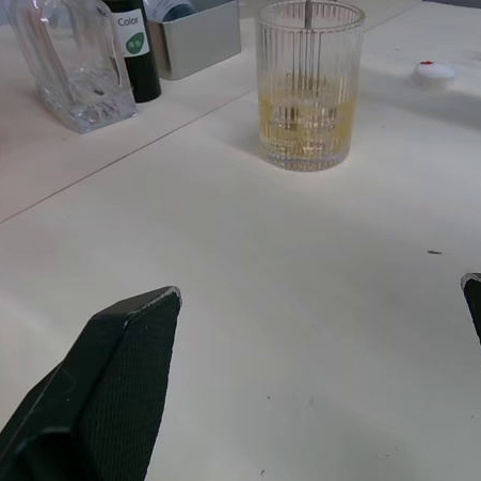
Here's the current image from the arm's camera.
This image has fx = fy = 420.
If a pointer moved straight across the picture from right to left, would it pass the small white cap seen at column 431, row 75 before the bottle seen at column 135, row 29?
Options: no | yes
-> yes
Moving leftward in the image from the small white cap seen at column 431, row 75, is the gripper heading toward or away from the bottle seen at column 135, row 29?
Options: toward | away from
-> toward
